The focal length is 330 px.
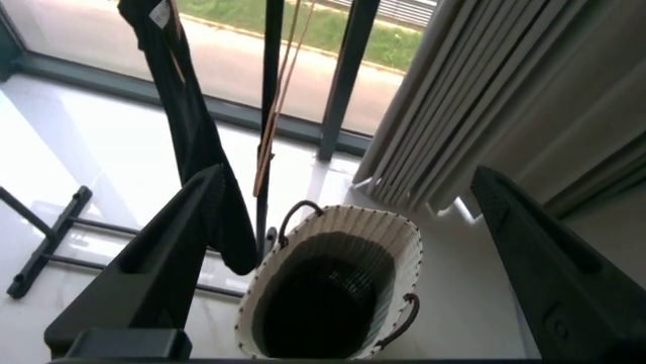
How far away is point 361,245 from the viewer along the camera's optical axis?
127.3cm

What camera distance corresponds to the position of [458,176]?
1.59 m

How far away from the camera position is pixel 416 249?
106.7 cm

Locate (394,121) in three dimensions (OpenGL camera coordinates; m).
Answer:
(0.322, 0.262, -1.435)

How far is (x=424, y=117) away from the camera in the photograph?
1.37m

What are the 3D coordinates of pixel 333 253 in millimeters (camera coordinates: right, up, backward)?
(51, -286, -1308)

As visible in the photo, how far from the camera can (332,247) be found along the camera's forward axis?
128.1cm

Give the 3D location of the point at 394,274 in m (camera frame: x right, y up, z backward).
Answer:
(0.272, -0.344, -1.210)

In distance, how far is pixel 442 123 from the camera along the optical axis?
137.8cm

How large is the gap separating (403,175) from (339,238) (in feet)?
1.81

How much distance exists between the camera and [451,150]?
4.805 ft

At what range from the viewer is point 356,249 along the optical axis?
1295 mm

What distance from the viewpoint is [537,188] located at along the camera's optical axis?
1610 millimetres
